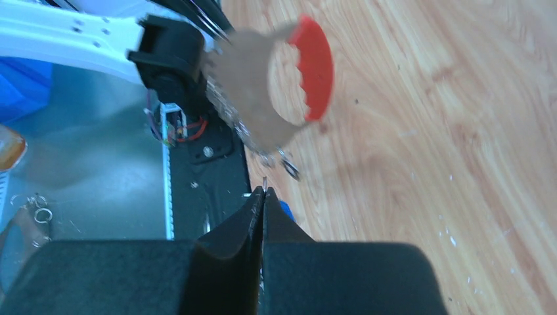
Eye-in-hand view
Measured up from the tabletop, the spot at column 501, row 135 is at 0.0cm.
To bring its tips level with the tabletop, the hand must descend 21.0cm.
